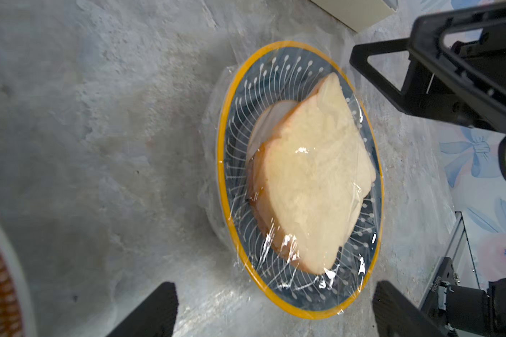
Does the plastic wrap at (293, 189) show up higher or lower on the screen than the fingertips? Higher
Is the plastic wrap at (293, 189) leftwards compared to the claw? No
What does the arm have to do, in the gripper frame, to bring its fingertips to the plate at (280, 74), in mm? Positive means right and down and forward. (3, -54, 136)
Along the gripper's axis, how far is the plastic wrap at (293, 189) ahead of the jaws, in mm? 70
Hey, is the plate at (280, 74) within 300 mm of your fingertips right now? Yes
